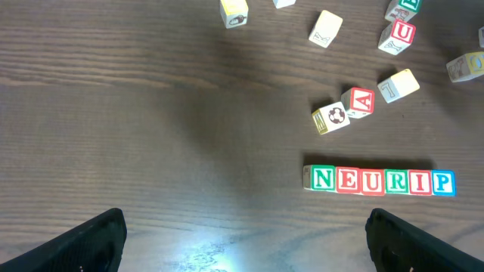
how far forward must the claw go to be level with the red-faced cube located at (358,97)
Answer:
8.8 in
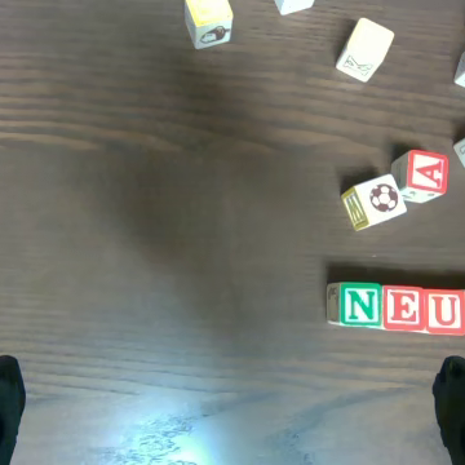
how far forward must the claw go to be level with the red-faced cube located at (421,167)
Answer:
8.8 in
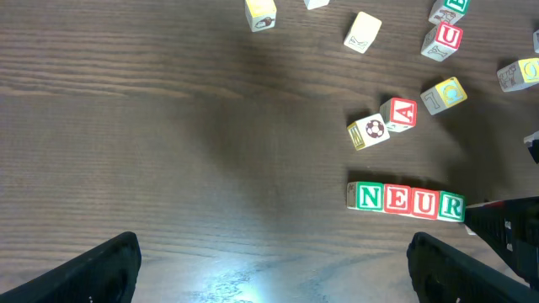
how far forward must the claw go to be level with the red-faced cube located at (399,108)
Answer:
8.9 in
